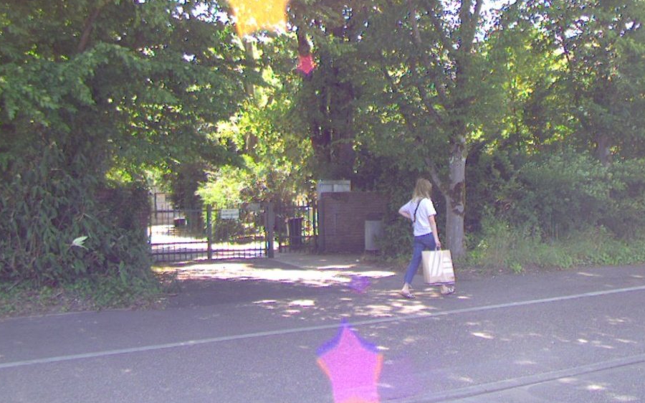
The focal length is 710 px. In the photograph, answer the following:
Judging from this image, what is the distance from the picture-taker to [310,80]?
2112 centimetres

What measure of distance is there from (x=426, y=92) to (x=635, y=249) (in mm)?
4878

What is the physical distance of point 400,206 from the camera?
32.5ft

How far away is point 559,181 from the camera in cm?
1374

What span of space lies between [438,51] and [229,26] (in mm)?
3703

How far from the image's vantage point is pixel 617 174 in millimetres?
13773

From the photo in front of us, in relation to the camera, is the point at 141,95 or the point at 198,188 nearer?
the point at 141,95

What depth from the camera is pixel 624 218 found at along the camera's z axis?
14268 millimetres

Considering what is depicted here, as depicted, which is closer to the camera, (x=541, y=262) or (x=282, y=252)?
(x=541, y=262)

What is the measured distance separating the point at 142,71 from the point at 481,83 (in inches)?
243

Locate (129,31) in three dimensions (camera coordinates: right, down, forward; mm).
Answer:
(-2768, -2339, 10063)

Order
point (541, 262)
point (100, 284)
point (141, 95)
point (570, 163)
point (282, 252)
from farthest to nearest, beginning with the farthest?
point (282, 252), point (570, 163), point (541, 262), point (100, 284), point (141, 95)

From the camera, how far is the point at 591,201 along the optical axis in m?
13.9

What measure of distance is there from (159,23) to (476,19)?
24.7ft

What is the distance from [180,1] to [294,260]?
784 centimetres

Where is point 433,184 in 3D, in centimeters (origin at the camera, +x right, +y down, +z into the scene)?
(204, -29, 1285)

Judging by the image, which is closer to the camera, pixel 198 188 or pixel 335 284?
pixel 335 284

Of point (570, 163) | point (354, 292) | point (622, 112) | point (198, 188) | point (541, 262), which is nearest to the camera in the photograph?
point (354, 292)

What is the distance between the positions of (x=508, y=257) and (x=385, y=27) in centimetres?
480

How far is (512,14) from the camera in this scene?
1098 cm

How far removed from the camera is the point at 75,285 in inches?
364

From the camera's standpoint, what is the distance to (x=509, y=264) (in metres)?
11.8

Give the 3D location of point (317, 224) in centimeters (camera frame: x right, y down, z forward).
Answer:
(-11, 58, 1827)
